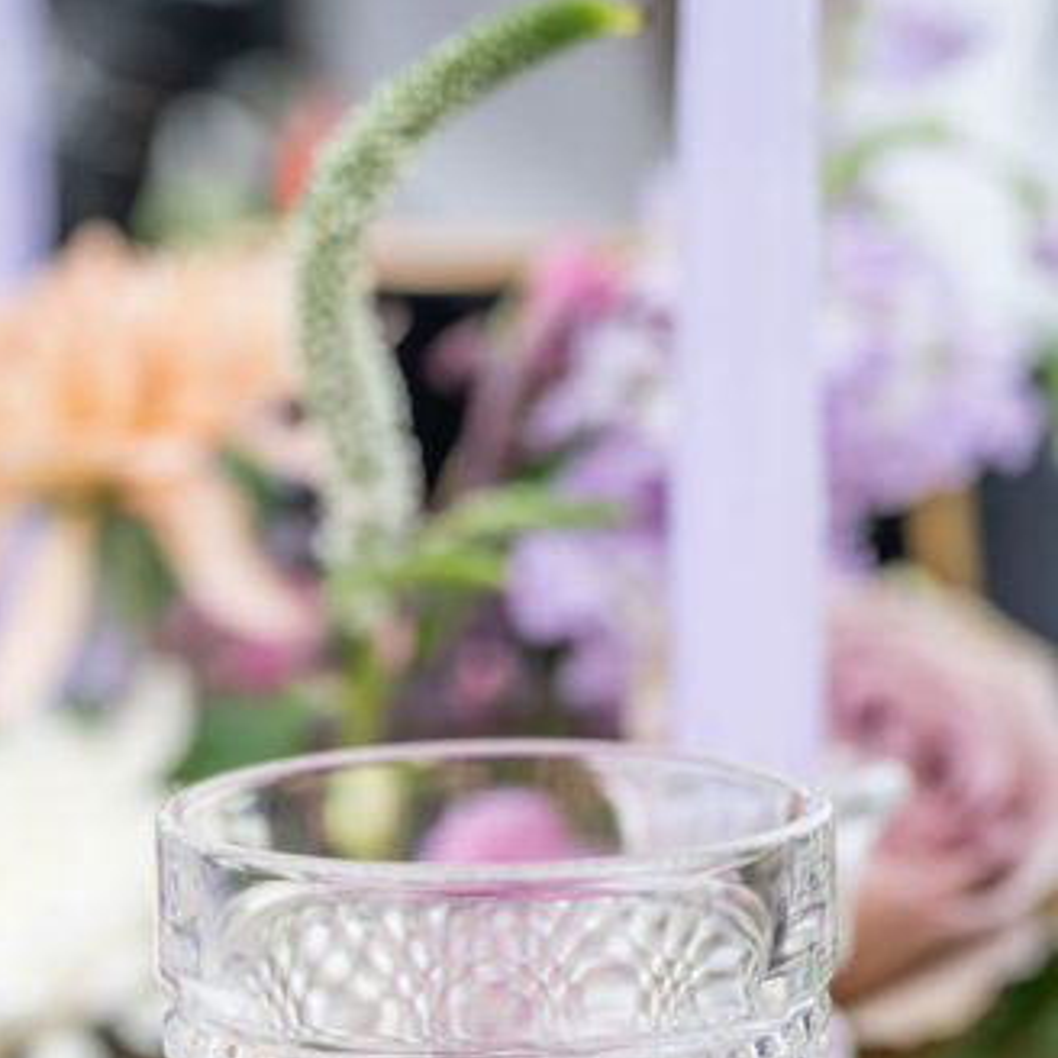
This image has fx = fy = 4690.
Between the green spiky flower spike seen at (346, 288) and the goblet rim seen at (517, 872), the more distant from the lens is the green spiky flower spike.
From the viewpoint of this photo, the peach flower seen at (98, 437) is 76 centimeters away.
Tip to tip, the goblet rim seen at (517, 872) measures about 7 centimeters.
